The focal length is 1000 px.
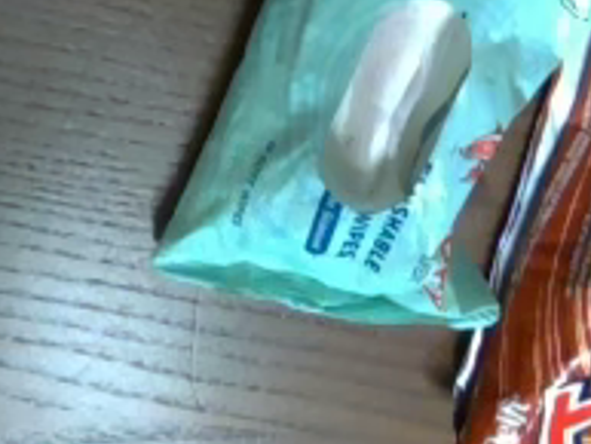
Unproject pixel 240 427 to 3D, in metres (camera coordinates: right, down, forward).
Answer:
(-0.016, 0.058, 0.283)

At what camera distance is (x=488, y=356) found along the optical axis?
260mm

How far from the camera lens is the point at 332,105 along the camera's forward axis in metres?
0.201

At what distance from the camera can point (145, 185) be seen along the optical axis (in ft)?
0.787

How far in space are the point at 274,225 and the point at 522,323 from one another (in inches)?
2.88

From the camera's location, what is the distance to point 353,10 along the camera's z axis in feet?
0.636

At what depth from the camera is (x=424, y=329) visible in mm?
277

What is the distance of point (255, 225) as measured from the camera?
0.704 feet

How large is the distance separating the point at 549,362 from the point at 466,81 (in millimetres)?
85

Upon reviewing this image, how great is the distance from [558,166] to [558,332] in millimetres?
39

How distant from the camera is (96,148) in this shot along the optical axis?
0.765 feet

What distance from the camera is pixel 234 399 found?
0.277 m

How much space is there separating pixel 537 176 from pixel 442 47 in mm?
64

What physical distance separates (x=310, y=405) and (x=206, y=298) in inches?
1.87

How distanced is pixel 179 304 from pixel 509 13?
0.115 m

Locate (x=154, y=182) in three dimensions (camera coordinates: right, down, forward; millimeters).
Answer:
(-35, -10, 240)

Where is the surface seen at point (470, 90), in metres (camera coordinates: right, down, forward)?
(0.032, -0.025, 0.194)

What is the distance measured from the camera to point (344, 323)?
0.271 metres
